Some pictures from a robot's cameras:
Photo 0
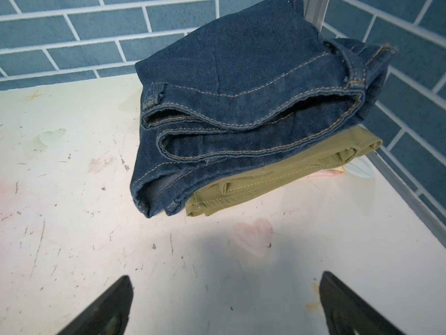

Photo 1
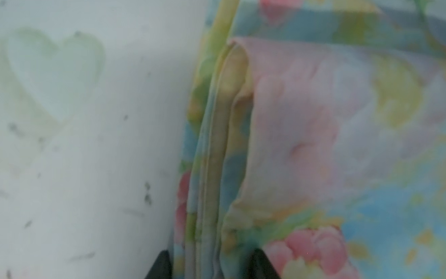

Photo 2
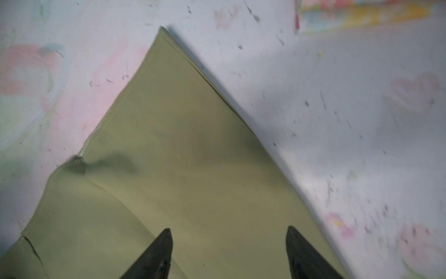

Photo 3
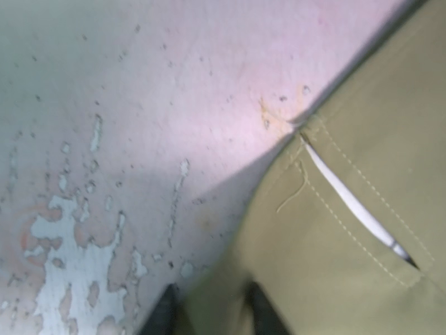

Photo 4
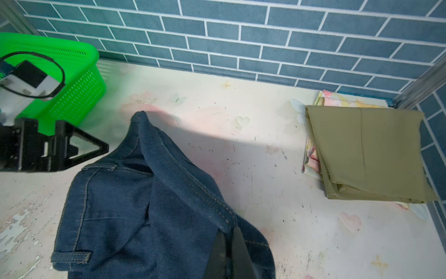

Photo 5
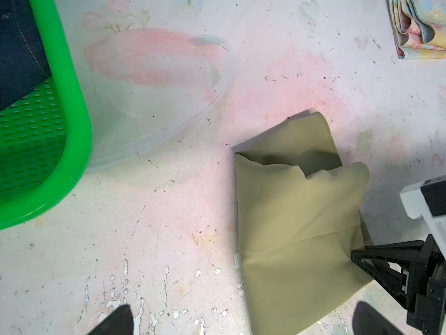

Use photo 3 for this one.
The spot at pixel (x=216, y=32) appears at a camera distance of 91 mm.
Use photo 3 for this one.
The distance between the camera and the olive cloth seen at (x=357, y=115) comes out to 91 mm.
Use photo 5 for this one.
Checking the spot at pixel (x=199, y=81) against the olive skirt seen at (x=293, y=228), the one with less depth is the olive skirt seen at (x=293, y=228).
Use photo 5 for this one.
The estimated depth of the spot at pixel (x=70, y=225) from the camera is 258 mm.
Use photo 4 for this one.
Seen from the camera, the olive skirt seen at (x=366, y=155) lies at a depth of 317 mm.
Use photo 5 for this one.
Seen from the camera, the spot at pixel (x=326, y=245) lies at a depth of 282 mm.
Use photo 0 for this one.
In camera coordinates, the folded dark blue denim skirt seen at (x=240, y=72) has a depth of 192 mm.
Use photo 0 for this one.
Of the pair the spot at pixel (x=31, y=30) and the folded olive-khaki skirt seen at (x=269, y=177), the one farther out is the spot at pixel (x=31, y=30).
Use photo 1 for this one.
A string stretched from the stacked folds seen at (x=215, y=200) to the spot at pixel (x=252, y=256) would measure 24 mm.
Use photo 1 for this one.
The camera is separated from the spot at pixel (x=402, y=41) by 133 mm.
